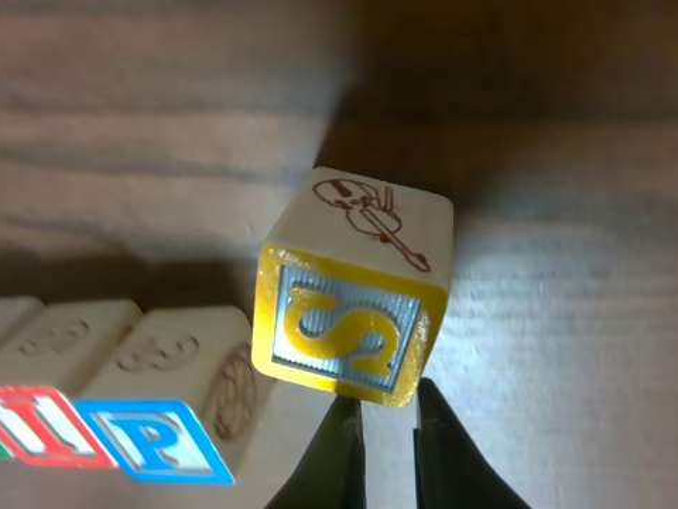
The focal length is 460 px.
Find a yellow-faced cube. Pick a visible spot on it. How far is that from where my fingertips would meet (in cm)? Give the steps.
Where the fingertips would meet: at (374, 420), depth ≈ 9.5 cm
Yellow-faced cube: at (356, 255), depth ≈ 7.5 cm
Ahead = object depth − fingertip depth = 7.5 − 9.5 = -2.0 cm
Right of the fingertips ≈ -0.3 cm
Down from the fingertips ≈ -3.4 cm
Total distance = √(ahead² + right² + down²) = √((-2.0)² + (-0.3)² + (-3.4)²) = 4.0 cm
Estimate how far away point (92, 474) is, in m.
0.18
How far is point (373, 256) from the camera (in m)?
0.08
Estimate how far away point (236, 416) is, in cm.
11.0
